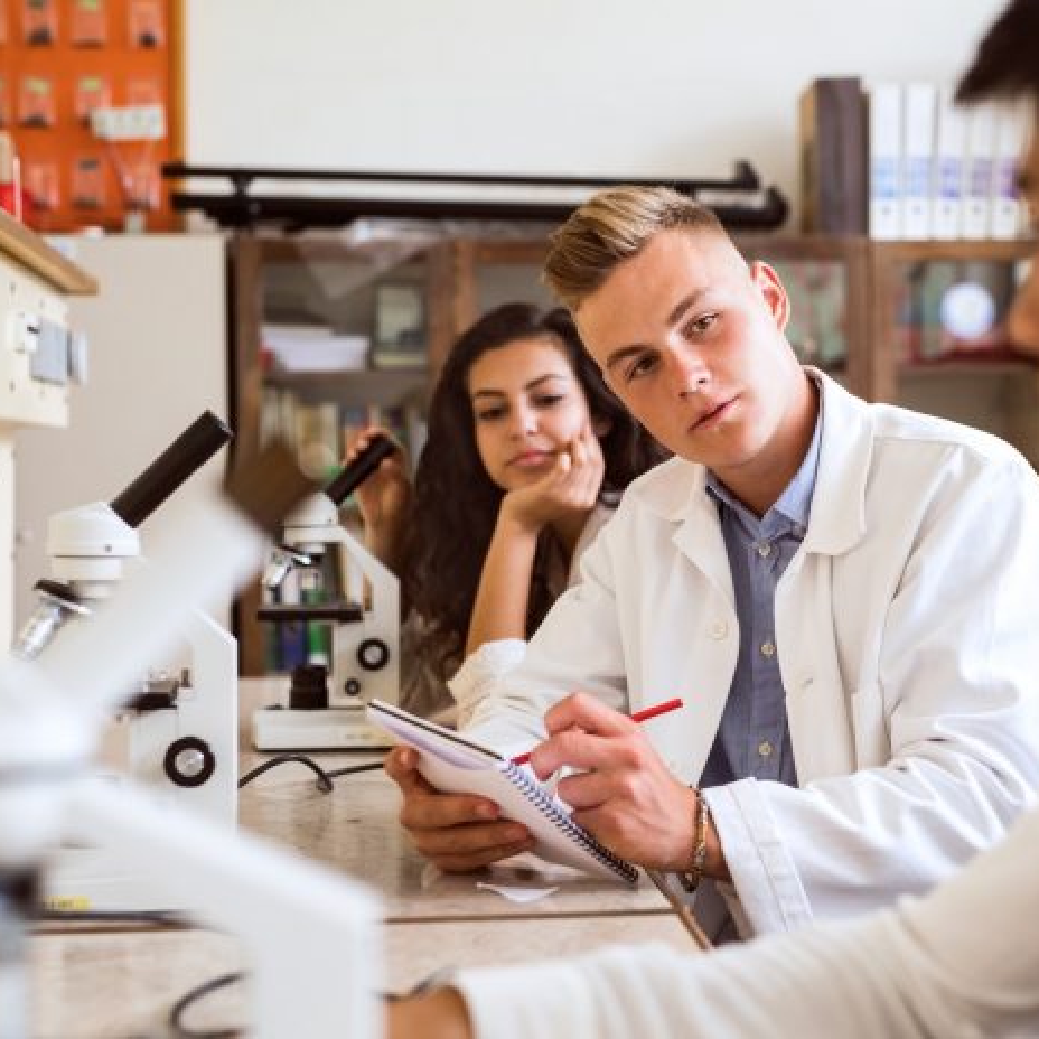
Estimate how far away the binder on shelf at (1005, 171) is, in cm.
399.8
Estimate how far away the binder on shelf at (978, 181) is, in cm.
400.0
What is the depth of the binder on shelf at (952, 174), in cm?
400.4
